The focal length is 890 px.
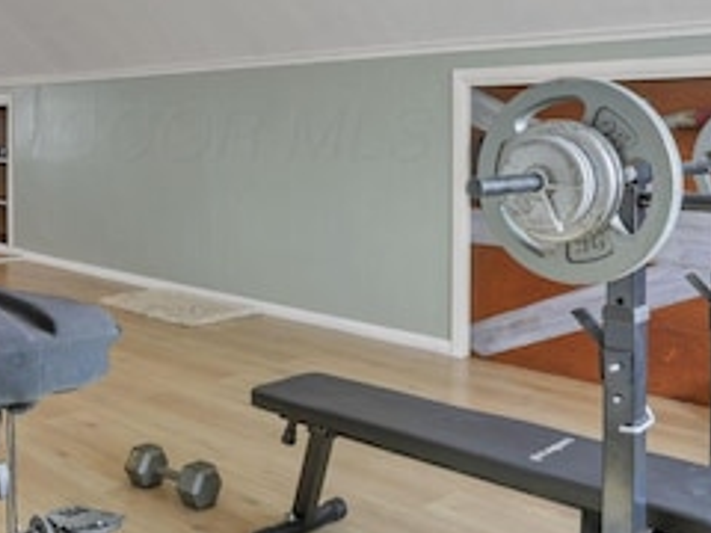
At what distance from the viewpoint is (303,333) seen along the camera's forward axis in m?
5.68

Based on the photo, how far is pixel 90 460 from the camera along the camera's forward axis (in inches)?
138

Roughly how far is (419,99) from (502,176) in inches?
132

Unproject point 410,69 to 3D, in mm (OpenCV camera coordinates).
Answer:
(311, -1173, 5203)

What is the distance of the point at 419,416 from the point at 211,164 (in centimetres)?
400

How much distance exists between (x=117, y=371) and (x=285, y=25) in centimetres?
235

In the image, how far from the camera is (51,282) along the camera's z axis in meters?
7.24

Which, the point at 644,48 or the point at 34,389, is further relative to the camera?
the point at 644,48

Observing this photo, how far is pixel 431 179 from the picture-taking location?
5.20 metres

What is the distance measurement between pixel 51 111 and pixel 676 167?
707 cm

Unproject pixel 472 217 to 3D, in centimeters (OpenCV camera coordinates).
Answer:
(63, -29, 506)

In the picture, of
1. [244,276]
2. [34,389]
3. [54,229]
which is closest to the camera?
[34,389]

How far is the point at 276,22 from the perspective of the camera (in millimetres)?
5449

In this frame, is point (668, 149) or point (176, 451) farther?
point (176, 451)

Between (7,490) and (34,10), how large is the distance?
609 cm

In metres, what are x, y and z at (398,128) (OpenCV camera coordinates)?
(0.24, -0.84, 5.30)

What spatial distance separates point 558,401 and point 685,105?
1.53 m

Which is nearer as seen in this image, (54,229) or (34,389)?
(34,389)

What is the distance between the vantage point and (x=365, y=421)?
2699mm

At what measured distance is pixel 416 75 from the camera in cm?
518

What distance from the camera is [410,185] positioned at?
529cm

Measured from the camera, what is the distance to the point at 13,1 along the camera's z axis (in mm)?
6738

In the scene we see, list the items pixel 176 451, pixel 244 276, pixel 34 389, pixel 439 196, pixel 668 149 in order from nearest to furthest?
pixel 34 389 < pixel 668 149 < pixel 176 451 < pixel 439 196 < pixel 244 276
